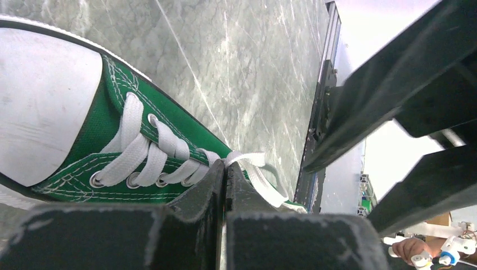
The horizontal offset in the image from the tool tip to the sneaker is 5.9 cm left.
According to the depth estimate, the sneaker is 11.8 cm from the camera.
